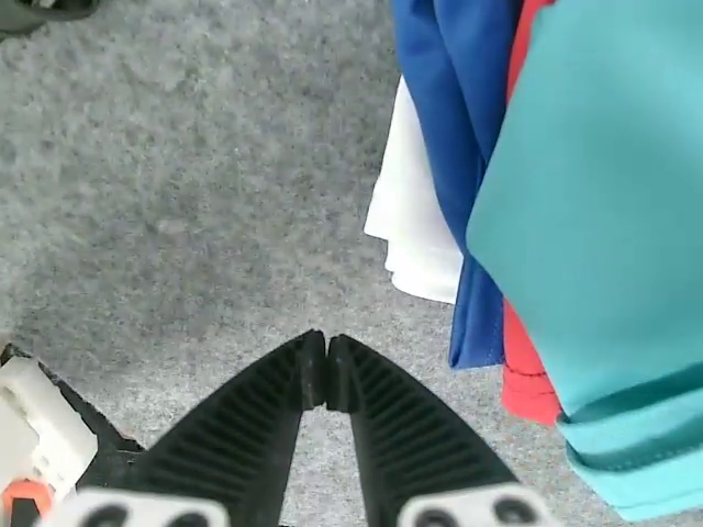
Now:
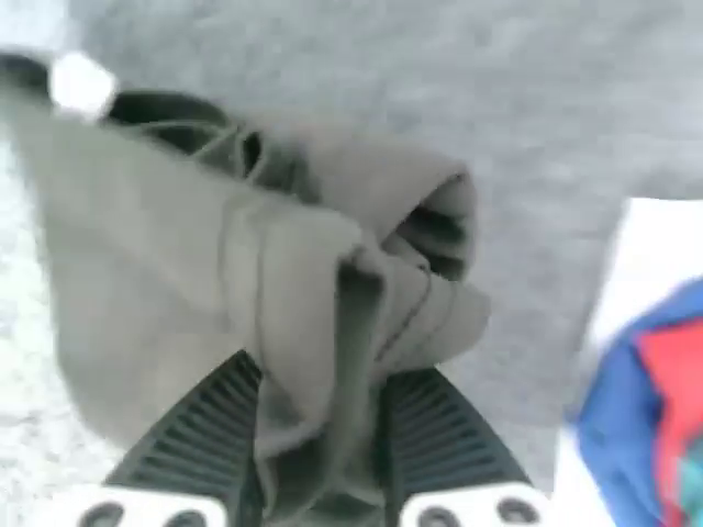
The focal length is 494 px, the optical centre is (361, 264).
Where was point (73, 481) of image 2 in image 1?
out of view
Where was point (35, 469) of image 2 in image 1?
out of view
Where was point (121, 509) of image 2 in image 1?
on the gripper
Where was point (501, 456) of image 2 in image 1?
on the gripper
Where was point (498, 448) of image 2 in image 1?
on the gripper
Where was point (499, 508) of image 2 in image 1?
on the gripper
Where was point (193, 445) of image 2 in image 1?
on the gripper
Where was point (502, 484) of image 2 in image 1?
on the gripper
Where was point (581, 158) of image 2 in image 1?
out of view
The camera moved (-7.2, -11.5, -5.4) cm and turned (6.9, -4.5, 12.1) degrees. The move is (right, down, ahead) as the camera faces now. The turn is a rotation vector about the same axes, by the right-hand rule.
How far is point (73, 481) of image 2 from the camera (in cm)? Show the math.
Same point in image 1: out of view, so can't triangulate
Estimated depth ~ 23.5 cm
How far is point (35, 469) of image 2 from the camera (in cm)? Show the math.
Same point in image 1: out of view, so can't triangulate
Estimated depth ~ 23.3 cm
